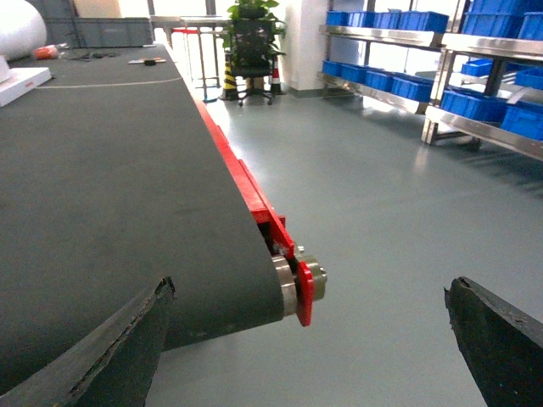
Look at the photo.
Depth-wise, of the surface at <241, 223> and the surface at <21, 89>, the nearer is the surface at <241, 223>.
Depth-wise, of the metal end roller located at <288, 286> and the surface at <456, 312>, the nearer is the surface at <456, 312>.
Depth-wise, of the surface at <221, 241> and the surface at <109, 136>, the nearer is the surface at <221, 241>.
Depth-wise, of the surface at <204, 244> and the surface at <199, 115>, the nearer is the surface at <204, 244>.
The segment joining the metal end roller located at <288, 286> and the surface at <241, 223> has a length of 13.4cm.
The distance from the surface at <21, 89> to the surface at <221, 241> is 124.3cm.
